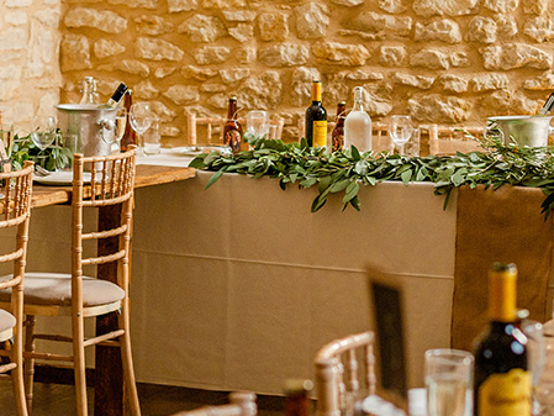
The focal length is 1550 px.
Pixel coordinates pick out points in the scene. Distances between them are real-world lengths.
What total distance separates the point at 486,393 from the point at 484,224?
10.6 feet

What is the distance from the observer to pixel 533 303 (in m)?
5.15

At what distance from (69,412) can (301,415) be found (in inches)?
158

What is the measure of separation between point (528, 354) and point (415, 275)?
3276mm

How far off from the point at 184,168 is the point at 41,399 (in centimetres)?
106

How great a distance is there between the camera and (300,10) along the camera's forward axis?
7946 millimetres

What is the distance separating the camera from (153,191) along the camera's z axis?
5.77m

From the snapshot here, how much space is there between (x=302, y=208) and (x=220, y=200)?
13.2 inches

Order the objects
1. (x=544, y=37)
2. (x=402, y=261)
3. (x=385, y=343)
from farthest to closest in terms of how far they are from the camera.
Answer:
(x=544, y=37) → (x=402, y=261) → (x=385, y=343)

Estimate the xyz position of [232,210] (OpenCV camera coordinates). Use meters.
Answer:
(-0.16, 0.01, 5.67)

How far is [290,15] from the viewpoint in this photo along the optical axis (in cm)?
797

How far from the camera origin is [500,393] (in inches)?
77.4

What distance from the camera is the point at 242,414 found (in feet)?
6.90

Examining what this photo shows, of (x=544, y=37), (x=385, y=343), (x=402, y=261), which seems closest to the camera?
(x=385, y=343)

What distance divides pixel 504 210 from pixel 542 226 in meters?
0.14

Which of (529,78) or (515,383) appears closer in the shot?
(515,383)

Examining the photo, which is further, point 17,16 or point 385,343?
point 17,16

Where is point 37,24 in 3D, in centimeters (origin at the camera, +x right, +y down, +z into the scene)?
(-125, -96, 816)

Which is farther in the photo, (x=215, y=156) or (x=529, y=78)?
(x=529, y=78)

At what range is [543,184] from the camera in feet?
16.8

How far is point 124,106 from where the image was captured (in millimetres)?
6337

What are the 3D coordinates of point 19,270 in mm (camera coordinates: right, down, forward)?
(-791, 193, 4809)

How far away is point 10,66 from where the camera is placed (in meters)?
7.93
